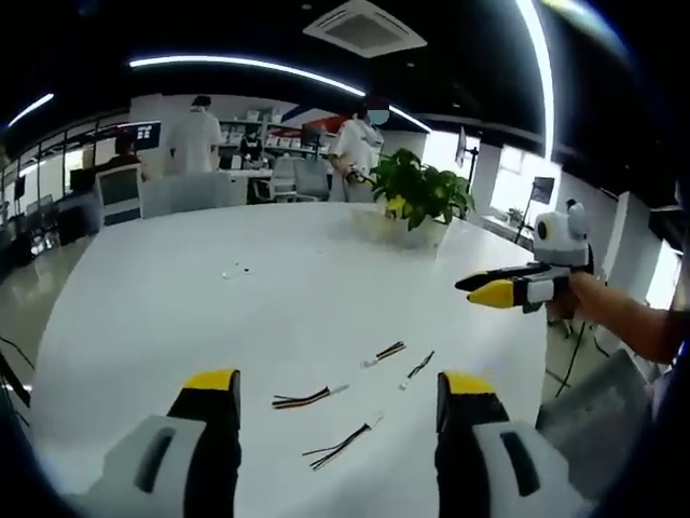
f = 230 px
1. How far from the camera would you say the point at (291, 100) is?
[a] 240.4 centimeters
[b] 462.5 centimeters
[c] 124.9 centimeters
[b] 462.5 centimeters
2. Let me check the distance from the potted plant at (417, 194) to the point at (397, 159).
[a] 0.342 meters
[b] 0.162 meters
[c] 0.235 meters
[b] 0.162 meters
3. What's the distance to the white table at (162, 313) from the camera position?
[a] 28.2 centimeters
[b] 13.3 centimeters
[a] 28.2 centimeters
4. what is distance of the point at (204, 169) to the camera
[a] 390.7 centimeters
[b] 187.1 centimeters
[b] 187.1 centimeters
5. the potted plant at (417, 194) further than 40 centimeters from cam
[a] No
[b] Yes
[b] Yes
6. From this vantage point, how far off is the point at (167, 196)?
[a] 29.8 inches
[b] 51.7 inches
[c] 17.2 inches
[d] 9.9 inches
[a] 29.8 inches
